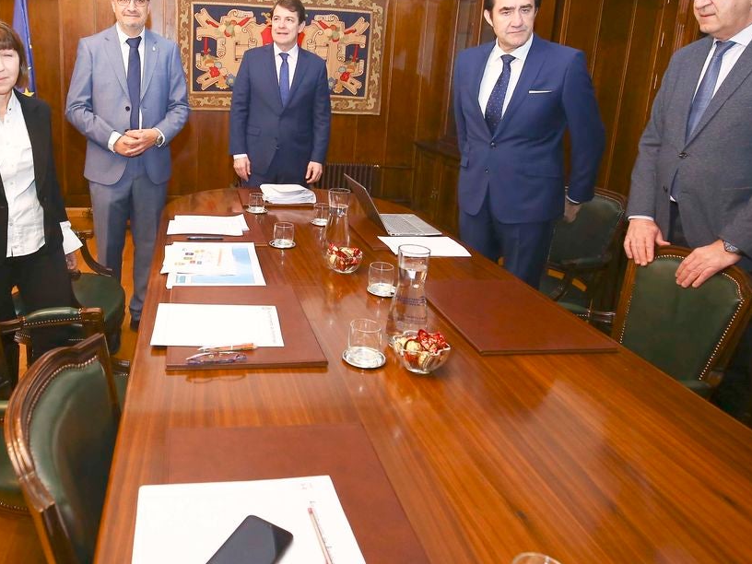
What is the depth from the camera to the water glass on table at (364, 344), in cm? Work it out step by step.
Edge pixels: (364, 318), (364, 370)
Physical span across the line of sight ≈ 11.1 cm
Apparent span = 370 - 318 = 52 px
Focal length ≈ 630 px
Depth = focal length * physical span / apparent span = 630 * 11.1 / 52 = 134.5 cm
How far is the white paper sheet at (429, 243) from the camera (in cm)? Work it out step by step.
Edge pixels: (378, 237), (470, 256)
Physical span across the line of sight ≈ 33.2 cm
Apparent span = sqrt((470 - 378)^2 + (256 - 237)^2) = 94 px
Depth = focal length * physical span / apparent span = 630 * 33.2 / 94 = 222.5 cm
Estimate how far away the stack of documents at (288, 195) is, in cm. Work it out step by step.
Edge pixels: (262, 194), (315, 194)
Physical span across the line of sight ≈ 23.9 cm
Apparent span = 315 - 262 = 53 px
Depth = focal length * physical span / apparent span = 630 * 23.9 / 53 = 284.1 cm
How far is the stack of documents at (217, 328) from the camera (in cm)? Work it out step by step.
Edge pixels: (154, 325), (281, 328)
Physical span across the line of sight ≈ 29.4 cm
Apparent span = sqrt((281 - 154)^2 + (328 - 325)^2) = 127 px
Depth = focal length * physical span / apparent span = 630 * 29.4 / 127 = 145.8 cm
